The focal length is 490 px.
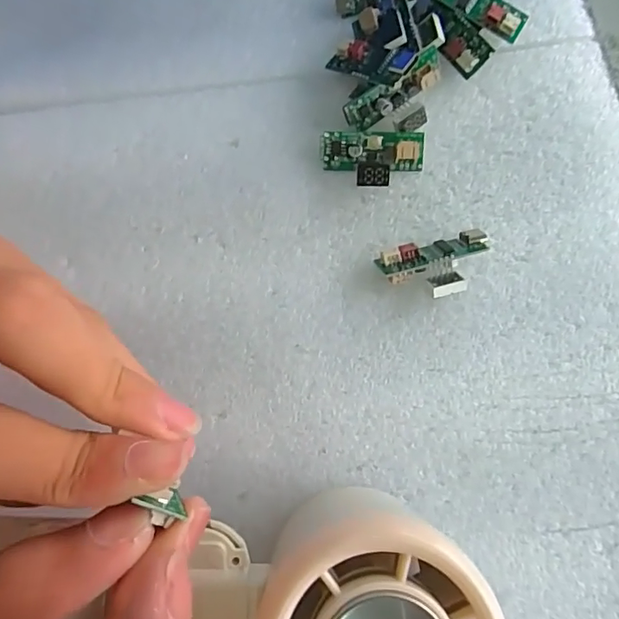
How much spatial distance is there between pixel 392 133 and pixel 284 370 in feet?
0.317

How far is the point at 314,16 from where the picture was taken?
20.9 cm

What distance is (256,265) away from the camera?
0.182 m

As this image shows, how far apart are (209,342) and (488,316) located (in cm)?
9.9

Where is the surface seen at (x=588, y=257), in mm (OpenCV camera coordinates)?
(102, -19, 181)

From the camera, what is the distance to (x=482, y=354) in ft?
0.566

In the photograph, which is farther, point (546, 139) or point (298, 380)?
point (546, 139)

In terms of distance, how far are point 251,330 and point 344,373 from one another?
36 mm

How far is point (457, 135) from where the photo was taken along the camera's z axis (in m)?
0.192

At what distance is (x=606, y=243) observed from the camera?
182 mm

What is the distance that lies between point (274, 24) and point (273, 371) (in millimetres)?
145

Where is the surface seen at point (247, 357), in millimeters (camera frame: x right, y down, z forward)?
(-22, 17, 172)

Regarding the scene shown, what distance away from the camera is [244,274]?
18.1 centimetres

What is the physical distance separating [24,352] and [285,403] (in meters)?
0.088

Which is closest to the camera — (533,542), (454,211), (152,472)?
(152,472)

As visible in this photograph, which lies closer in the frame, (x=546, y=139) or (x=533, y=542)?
(x=533, y=542)

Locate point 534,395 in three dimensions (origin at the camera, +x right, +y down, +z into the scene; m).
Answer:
(0.077, 0.030, 0.170)

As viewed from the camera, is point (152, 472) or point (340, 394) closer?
point (152, 472)

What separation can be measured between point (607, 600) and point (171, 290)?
0.177 meters

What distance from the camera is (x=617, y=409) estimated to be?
170 millimetres

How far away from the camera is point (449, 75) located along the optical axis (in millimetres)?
200

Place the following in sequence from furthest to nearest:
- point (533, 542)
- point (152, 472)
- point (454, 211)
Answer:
point (454, 211) > point (533, 542) > point (152, 472)

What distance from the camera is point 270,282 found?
18.0cm
